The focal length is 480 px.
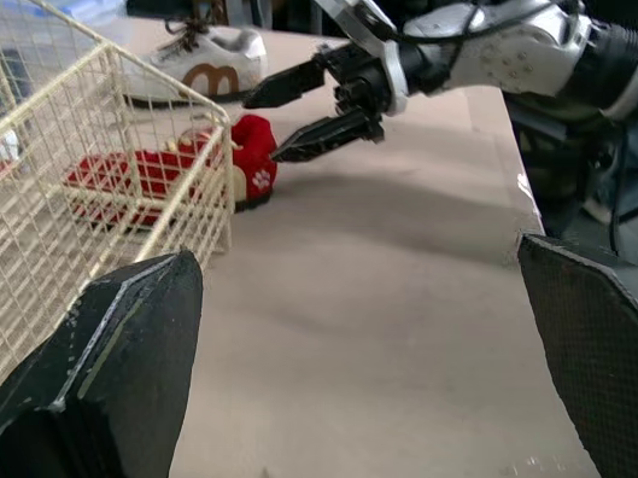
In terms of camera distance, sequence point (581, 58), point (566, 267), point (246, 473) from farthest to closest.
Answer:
1. point (581, 58)
2. point (246, 473)
3. point (566, 267)

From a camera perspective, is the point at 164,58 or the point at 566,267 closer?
the point at 566,267

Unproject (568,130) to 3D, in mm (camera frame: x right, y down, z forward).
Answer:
(458, -199, 864)

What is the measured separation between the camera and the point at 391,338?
0.980ft

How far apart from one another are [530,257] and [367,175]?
13.23 inches

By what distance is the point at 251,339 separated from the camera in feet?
0.95

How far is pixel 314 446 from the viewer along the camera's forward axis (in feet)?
0.80

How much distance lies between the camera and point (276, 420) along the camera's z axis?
25.4 cm

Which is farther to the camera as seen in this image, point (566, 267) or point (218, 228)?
point (218, 228)

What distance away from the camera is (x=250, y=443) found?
0.24m

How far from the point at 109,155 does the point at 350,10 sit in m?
0.20

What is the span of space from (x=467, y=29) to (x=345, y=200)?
0.515 feet

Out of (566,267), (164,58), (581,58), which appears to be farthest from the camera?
(164,58)

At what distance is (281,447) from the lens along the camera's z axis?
0.798 ft

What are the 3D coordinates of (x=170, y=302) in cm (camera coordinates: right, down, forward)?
(-2.5, 1.1, 8.0)

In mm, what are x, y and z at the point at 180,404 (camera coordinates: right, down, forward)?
(-25, 29, 84)

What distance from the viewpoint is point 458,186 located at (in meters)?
0.42

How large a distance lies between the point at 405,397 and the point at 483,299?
9.9cm

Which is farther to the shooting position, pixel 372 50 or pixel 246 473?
pixel 372 50

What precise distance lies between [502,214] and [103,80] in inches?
12.44

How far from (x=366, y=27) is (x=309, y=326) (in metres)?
0.21

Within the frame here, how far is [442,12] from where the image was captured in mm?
344

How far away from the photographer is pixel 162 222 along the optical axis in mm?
203
